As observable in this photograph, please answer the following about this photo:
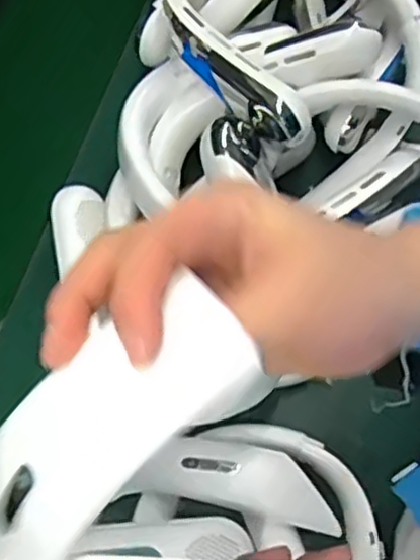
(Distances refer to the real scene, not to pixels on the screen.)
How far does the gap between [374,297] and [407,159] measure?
0.334 m

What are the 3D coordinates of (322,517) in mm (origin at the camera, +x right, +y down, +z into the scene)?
(81, 172, 519)

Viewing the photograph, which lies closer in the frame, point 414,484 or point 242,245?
point 242,245

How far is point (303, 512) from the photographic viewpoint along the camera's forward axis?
1.702 feet

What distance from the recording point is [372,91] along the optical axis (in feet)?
1.749

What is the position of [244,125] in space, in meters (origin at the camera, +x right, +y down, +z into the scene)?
(0.024, -0.107, 0.510)

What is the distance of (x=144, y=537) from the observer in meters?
0.455

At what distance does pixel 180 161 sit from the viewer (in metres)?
0.575

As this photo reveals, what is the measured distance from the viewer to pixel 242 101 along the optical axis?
0.508 m

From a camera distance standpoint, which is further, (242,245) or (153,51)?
(153,51)

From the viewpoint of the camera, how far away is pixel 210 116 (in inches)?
22.40

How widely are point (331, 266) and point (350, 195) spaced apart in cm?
31.2

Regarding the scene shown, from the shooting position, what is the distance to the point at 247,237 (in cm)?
24.0

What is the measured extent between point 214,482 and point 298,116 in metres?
0.263

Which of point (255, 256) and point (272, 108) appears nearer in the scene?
point (255, 256)

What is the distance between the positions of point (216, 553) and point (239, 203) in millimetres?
297

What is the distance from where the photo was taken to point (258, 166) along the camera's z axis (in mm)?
513

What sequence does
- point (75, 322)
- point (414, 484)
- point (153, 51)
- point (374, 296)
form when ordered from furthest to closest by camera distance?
point (153, 51)
point (414, 484)
point (374, 296)
point (75, 322)

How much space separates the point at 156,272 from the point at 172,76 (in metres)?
0.387

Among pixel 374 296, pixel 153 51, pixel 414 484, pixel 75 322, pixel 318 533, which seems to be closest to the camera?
pixel 75 322

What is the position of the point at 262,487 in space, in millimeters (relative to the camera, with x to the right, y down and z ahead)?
(38, 151, 524)

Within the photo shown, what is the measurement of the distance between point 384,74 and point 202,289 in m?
0.482

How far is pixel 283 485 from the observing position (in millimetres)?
528
